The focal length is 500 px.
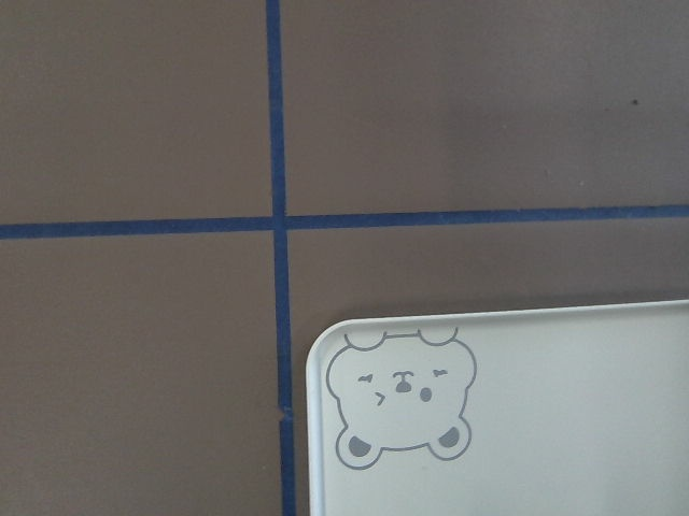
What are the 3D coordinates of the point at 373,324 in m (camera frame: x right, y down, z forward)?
(0.020, 0.046, 0.366)

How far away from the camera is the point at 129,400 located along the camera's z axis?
1.127 feet

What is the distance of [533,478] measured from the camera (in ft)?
1.259

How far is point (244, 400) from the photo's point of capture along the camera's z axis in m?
0.355

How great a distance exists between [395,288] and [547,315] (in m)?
0.122

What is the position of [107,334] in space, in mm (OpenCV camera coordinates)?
(-163, 51, 342)

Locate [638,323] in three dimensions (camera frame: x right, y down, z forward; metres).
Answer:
(0.234, 0.050, 0.398)

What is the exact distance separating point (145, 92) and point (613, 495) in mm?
465

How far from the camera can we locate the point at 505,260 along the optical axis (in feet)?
1.263

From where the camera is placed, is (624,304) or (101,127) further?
(624,304)

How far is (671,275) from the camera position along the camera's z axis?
406 mm

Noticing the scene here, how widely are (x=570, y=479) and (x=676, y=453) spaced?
0.096 m

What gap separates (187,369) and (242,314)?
0.175 feet

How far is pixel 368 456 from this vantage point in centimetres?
36.5

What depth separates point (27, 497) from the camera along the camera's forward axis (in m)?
0.333

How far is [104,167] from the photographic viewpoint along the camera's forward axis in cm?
34.3

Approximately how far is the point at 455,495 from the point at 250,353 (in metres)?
0.187

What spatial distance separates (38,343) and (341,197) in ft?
0.755

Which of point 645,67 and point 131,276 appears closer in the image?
point 131,276

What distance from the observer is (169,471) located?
34.7 centimetres

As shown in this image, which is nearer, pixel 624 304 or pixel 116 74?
pixel 116 74
